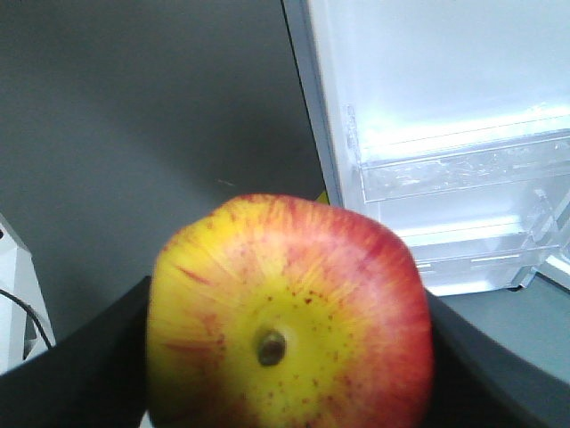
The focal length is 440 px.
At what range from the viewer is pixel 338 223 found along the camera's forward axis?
0.317ft

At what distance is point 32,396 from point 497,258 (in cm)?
73.0

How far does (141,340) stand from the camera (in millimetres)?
94

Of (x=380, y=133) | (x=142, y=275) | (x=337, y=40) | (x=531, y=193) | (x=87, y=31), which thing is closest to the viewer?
(x=337, y=40)

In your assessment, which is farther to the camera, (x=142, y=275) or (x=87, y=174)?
(x=87, y=174)

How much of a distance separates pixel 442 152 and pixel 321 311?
38.4cm

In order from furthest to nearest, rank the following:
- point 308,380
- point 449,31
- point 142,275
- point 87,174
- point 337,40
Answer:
point 87,174 → point 142,275 → point 449,31 → point 337,40 → point 308,380

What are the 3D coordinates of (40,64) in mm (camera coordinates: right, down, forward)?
(-1059, -586, 1951)

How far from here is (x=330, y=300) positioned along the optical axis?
8.9 cm

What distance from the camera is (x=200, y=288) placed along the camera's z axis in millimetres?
89

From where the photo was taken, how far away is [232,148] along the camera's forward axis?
1466mm

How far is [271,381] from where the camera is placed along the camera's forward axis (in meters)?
0.086

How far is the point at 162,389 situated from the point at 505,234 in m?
0.715

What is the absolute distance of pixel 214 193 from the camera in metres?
1.380

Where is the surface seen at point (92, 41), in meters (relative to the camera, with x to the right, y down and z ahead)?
(-0.837, -0.689, 1.956)

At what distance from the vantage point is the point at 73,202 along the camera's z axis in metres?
1.480

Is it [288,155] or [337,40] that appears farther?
[288,155]

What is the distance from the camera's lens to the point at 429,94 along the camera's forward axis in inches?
18.33

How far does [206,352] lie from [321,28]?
31.9 centimetres

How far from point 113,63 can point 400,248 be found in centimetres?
198.1

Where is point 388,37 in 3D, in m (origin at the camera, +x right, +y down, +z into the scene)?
(0.095, -0.145, 0.401)

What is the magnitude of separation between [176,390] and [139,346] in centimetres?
1.3

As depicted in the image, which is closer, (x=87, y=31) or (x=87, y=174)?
(x=87, y=174)
